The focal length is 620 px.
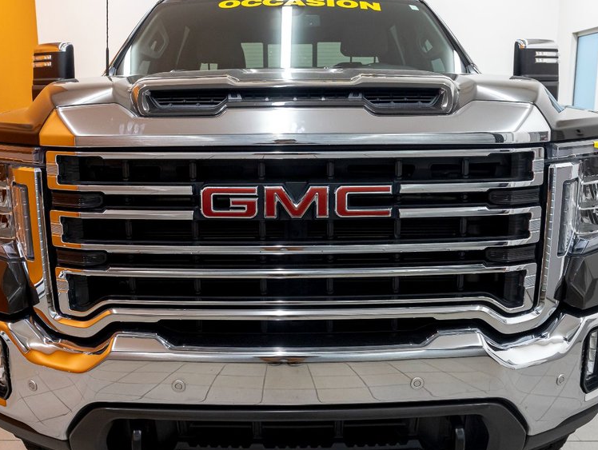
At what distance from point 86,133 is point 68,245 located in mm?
285

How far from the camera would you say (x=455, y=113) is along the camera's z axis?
1564mm

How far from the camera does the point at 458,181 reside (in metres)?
1.55

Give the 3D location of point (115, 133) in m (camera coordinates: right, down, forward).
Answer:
(-0.45, -0.22, 1.51)

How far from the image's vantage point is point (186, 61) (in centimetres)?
268

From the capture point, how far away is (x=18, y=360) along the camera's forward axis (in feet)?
5.22

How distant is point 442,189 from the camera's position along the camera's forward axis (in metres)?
1.53

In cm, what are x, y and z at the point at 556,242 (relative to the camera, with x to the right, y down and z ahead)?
(66, 5, 159)

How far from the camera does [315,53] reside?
8.70 feet

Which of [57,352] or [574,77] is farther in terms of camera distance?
[574,77]

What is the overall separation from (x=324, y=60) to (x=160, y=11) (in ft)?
3.00

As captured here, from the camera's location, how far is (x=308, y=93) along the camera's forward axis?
1599 millimetres

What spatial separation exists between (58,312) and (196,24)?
1712 millimetres

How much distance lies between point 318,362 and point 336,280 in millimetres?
224

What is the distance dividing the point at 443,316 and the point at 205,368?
61 centimetres

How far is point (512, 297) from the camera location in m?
1.61

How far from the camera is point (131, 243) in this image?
61.3 inches

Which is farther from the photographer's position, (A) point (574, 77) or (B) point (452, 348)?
(A) point (574, 77)

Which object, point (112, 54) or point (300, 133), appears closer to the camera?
point (300, 133)

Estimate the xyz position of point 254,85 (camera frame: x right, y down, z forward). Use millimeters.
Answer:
(-113, -353, 1583)

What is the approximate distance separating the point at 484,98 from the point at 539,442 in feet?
3.07
